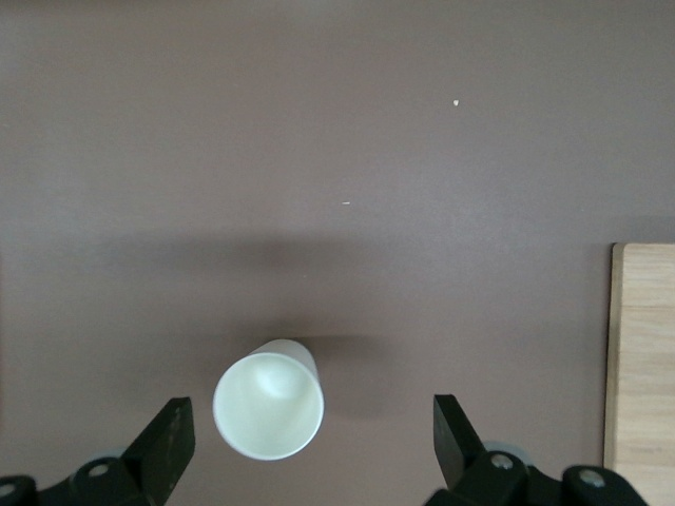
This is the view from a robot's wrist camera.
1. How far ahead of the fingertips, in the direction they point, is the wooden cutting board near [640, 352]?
Estimated 164 mm.
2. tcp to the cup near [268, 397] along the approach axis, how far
Close to 183 mm.
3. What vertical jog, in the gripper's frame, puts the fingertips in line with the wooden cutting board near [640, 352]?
Shift 41 mm down.
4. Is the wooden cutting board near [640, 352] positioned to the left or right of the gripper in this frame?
Right!
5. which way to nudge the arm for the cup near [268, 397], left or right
Pretty sure it's left.
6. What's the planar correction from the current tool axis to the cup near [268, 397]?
It's 50 mm left and 87 mm down.
